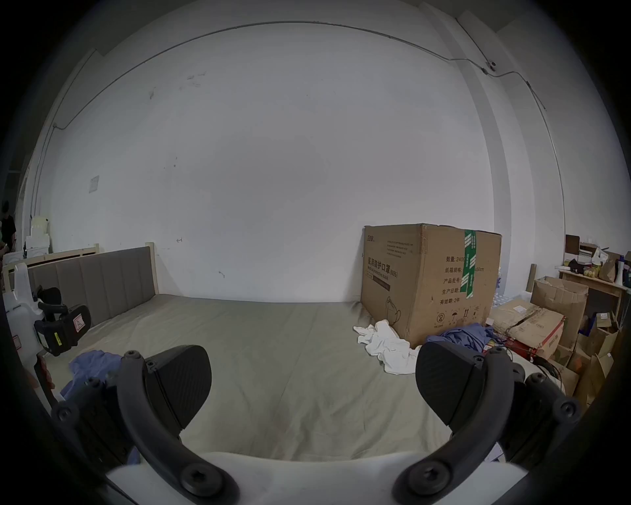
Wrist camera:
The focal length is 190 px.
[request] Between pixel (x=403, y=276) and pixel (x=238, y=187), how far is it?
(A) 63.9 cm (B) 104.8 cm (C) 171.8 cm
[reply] B
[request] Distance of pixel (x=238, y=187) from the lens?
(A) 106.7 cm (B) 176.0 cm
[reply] A
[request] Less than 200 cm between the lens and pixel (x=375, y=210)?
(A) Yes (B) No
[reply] A
